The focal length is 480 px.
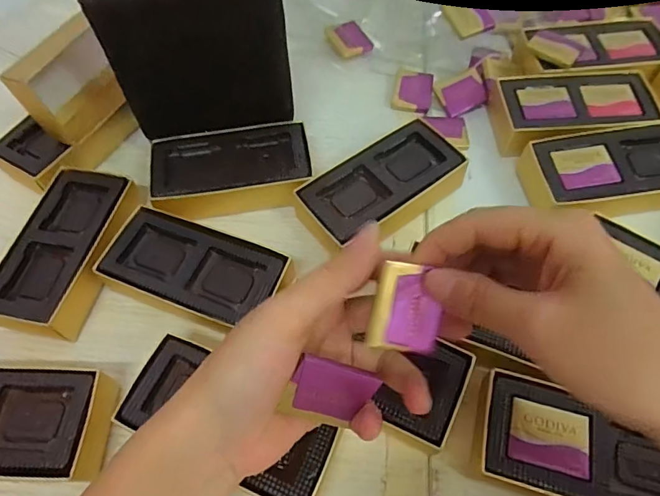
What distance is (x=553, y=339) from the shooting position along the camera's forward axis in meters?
0.166

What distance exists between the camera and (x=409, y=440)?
276mm

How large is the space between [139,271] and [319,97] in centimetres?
20.5

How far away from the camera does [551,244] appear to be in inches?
7.06

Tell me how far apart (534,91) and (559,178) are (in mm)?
89

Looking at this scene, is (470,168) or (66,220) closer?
(66,220)

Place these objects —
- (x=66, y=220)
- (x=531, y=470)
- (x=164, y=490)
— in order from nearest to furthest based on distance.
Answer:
(x=164, y=490)
(x=531, y=470)
(x=66, y=220)

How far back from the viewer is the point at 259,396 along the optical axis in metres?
0.188

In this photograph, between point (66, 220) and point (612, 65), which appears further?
point (612, 65)

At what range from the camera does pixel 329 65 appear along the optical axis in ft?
1.379

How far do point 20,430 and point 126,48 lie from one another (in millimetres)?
231

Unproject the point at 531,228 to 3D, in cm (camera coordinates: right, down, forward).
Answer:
(7.7, -0.7, 18.4)

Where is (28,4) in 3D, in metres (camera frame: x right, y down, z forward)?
(-0.281, -0.227, 0.450)

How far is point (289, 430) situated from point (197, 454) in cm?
4.3

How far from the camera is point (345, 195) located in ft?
1.093

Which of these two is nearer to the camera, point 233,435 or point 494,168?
point 233,435

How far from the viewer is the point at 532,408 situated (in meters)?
0.254

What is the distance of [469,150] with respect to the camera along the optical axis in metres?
0.383

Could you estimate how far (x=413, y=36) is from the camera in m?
0.450

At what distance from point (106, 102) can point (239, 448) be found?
0.311 m

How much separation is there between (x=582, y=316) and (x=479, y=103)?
0.279m

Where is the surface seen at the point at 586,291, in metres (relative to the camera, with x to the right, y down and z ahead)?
(0.089, 0.015, 0.166)

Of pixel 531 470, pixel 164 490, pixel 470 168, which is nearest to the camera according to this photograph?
pixel 164 490
